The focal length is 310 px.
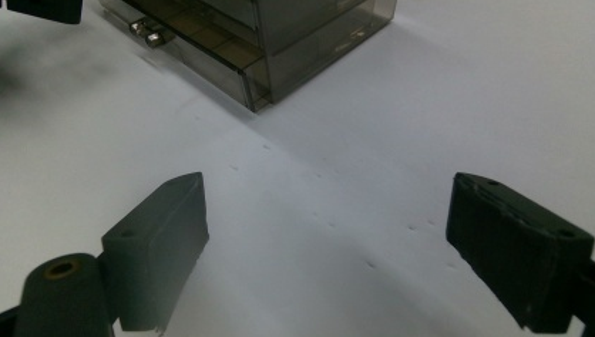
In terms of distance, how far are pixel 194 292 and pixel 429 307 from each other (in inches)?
3.94

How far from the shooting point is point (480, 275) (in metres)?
0.085

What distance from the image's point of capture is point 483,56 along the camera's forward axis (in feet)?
0.712

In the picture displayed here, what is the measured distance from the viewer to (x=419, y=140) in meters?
0.177

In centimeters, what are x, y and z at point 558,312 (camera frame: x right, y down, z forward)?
(5.6, 3.1, 6.6)

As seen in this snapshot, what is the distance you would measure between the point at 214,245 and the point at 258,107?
93mm

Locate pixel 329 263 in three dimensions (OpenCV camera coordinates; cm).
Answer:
(1.4, 4.3, 13.9)

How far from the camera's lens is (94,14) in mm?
293

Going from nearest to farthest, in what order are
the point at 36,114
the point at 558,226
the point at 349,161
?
1. the point at 558,226
2. the point at 349,161
3. the point at 36,114

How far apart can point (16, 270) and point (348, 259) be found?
15.8 cm

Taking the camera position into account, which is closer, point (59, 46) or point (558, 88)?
point (558, 88)

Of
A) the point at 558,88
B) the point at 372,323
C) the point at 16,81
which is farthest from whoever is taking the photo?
the point at 16,81

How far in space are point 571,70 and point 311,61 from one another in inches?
6.76

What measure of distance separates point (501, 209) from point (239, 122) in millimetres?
153

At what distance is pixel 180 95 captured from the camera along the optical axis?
21.4cm

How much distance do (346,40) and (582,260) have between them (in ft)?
0.625

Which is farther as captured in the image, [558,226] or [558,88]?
[558,88]

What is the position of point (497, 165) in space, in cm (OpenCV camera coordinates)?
(10.6, -0.1, 16.3)

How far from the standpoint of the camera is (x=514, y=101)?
0.621ft

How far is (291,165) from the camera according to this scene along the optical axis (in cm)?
17.3

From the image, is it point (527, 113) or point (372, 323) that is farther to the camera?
point (527, 113)

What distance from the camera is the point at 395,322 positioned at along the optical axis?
4.87 inches

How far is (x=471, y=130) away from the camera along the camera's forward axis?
0.587 feet
